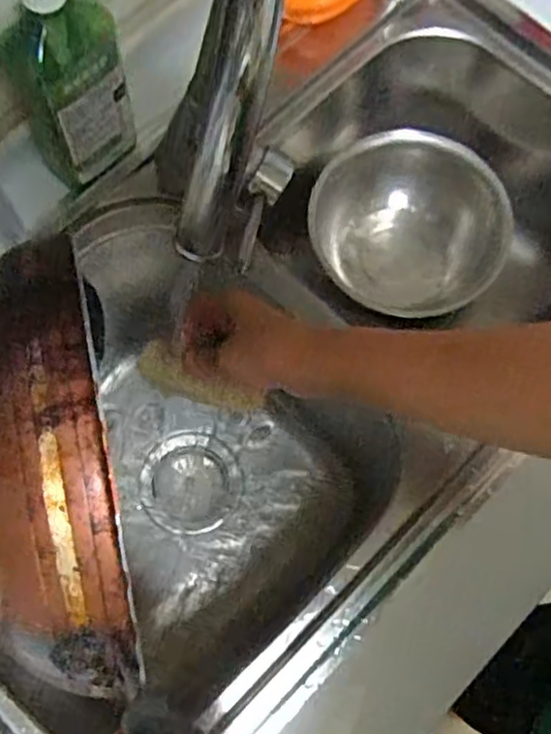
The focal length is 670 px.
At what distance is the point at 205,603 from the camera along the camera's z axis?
659 millimetres

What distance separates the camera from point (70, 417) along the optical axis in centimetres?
32.5

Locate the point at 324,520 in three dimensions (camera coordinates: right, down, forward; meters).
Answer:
(0.052, 0.163, 0.694)

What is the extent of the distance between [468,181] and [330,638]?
21.07 inches

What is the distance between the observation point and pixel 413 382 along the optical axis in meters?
0.43

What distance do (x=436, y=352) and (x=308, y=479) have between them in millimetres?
310

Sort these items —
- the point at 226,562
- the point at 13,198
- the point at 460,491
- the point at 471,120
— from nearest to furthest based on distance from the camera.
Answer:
the point at 460,491, the point at 13,198, the point at 226,562, the point at 471,120

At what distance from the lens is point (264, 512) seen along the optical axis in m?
0.70

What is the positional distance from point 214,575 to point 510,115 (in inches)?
23.05

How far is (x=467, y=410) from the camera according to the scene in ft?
1.37

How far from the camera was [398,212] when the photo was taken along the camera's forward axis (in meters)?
0.81

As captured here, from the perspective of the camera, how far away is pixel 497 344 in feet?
1.36

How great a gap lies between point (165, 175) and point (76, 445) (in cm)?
34.6

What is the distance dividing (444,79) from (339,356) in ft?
1.48

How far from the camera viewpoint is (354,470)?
0.70 metres

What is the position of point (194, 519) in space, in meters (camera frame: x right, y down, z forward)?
(-0.087, 0.164, 0.697)

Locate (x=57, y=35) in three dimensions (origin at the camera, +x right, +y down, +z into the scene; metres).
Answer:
(-0.152, -0.227, 0.492)

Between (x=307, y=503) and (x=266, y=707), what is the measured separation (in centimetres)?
26.8

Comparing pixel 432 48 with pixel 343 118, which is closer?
pixel 432 48

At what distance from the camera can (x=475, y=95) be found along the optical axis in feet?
2.53

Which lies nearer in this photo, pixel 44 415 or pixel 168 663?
pixel 44 415

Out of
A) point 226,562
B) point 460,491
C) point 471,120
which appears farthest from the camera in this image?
point 471,120

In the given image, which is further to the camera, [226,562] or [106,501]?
[226,562]
